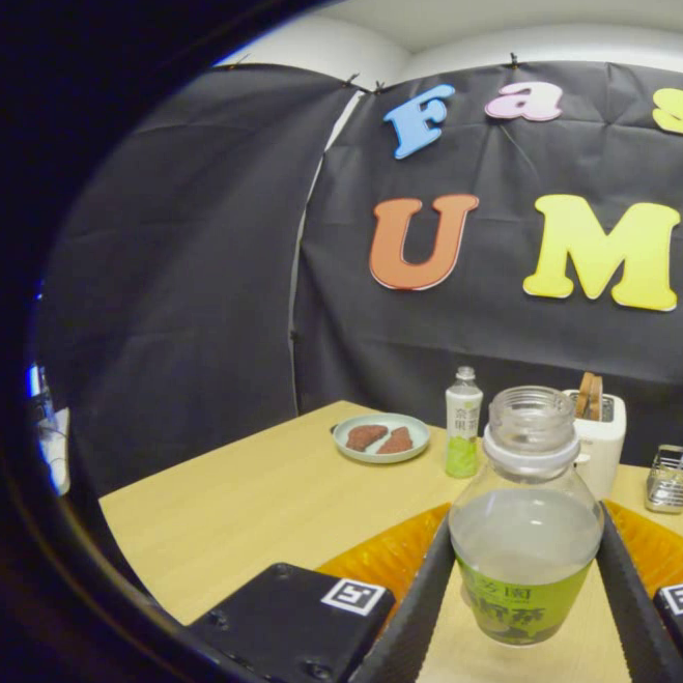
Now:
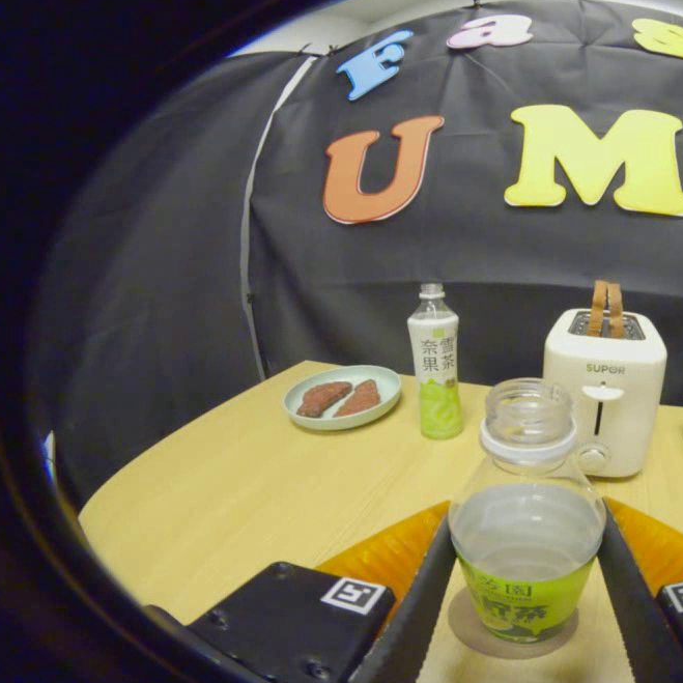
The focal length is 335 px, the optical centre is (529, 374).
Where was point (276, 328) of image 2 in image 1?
[315, 369]
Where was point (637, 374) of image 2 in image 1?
[603, 445]
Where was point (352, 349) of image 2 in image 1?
[387, 400]
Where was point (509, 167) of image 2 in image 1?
[529, 257]
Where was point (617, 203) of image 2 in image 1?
[613, 298]
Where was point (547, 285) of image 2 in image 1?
[550, 365]
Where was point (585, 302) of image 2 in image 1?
[576, 386]
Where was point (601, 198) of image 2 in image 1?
[601, 293]
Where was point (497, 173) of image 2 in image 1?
[520, 261]
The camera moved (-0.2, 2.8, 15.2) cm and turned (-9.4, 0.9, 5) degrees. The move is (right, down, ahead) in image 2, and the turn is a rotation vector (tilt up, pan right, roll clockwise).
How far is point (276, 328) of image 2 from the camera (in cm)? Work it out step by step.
In image 1: (315, 369)
Lens distortion: too large to triangulate
Depth ≈ 67.4 cm
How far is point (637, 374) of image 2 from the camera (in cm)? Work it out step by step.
In image 1: (603, 445)
Lens distortion: too large to triangulate
Depth ≈ 29.4 cm
